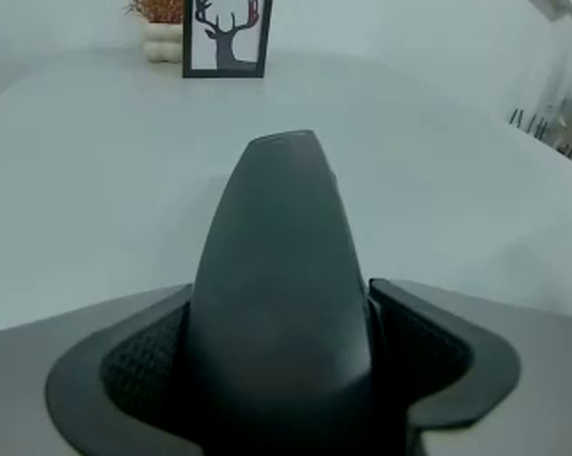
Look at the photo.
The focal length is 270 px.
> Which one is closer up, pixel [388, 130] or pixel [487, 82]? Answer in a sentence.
Pixel [388, 130] is closer.
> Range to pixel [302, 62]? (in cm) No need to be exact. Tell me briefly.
Roughly 55 centimeters from the viewpoint.
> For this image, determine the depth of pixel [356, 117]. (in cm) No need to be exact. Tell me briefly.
Looks like 34 centimeters.
